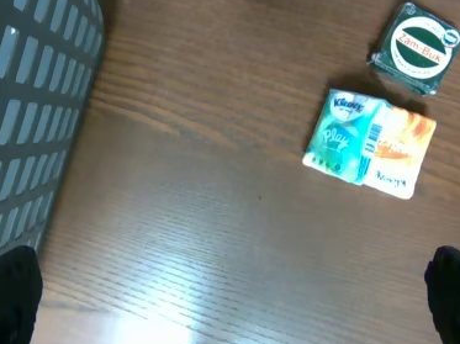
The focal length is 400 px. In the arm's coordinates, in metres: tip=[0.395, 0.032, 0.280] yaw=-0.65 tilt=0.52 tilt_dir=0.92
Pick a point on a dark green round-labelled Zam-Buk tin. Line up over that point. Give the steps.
Dark green round-labelled Zam-Buk tin: at (422, 41)
Going straight down, the gripper lands at: (229, 184)
Gap right in the picture: about 0.173 m
Gap up in the picture: about 0.131 m
Picture right, in the arm's axes = (cos(yaw), sin(yaw)) = (cos(-0.65), sin(-0.65)) = (0.796, -0.605)
Picture up, in the arm's axes = (-sin(yaw), cos(yaw)) = (0.605, 0.796)
Move = gap right * picture right + gap up * picture up = 0.173 * (0.796, -0.605) + 0.131 * (0.605, 0.796) = (0.217, 0.000) m
Target = tip + move = (0.395, 0.032) + (0.217, 0.000) = (0.612, 0.032) m
Distance to move = sqrt(0.217^2 + 0.000^2) = 0.217 m
Lined up already (within 0.02 m)? 0.217 >= 0.02, so no
